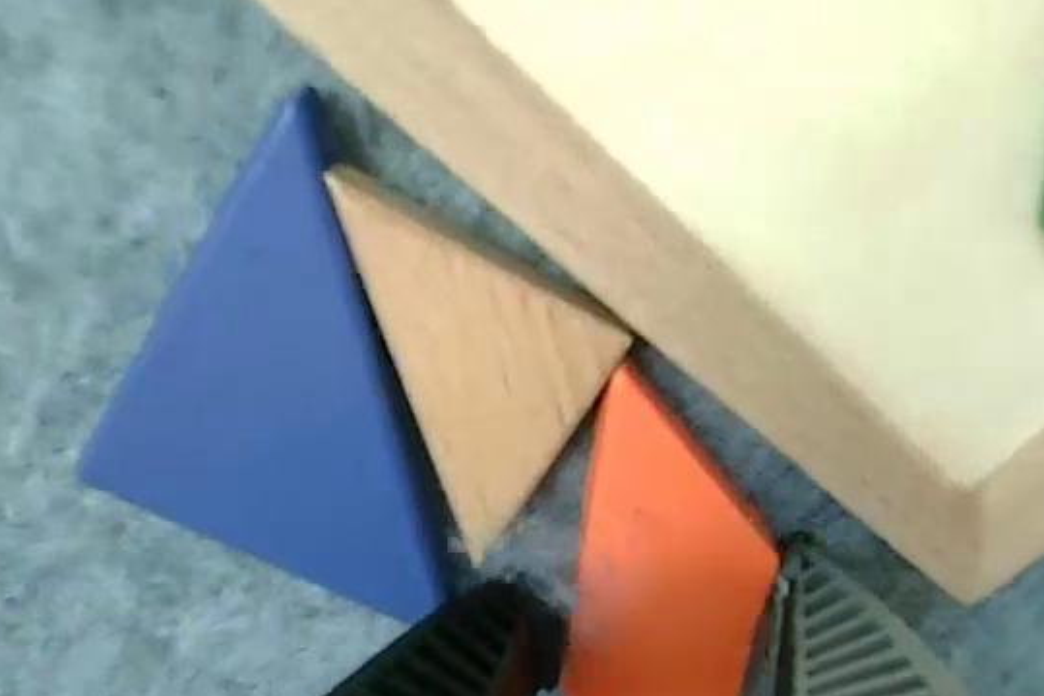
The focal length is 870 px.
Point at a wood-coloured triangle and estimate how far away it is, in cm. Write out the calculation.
Pixel: (477, 361)
Edges: (395, 369), (577, 297)
Apparent span = sqrt((577 - 395)^2 + (369 - 297)^2) = 196 px
True span: about 2.1 cm
Distance from the camera = focal length * true span / apparent span = 870 * 2.1 / 196 = 9.3 cm
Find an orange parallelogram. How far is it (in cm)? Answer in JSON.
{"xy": [659, 613], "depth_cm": 11.0}
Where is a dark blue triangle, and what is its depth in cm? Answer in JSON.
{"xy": [264, 410], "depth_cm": 9.2}
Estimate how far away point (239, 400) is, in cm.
9.2
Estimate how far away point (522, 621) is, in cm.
11.2
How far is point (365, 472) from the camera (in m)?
0.096
